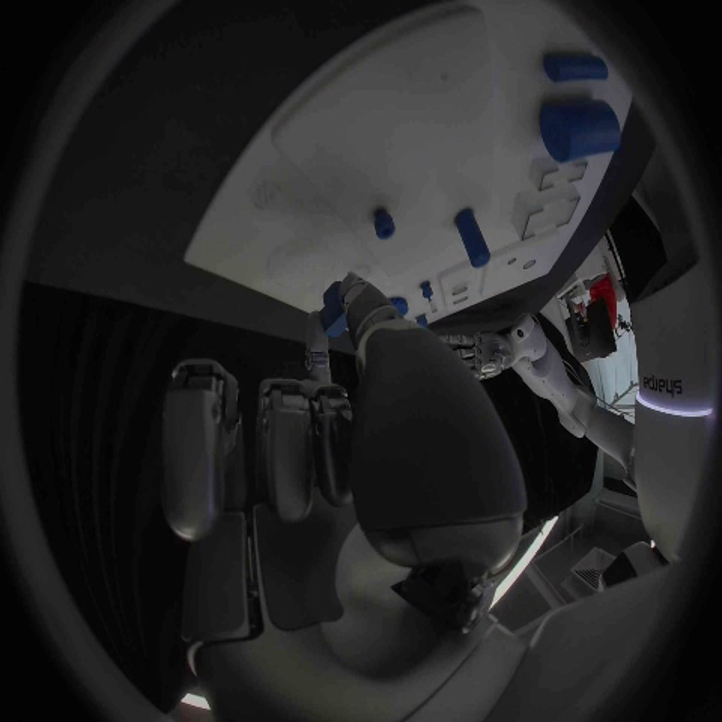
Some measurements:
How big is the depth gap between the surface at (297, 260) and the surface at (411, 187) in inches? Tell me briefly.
Around 2.4in deeper.
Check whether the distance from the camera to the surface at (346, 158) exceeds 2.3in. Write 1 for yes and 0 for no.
1
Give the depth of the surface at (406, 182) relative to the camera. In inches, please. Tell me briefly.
4.2in.
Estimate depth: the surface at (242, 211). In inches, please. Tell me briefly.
4.3in from the camera.
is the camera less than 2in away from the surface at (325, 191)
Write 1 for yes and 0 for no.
0
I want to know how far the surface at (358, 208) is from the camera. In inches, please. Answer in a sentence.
I'd estimate 4.7in.
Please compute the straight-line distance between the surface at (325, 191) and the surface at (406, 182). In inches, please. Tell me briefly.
Roughly 2.0in.
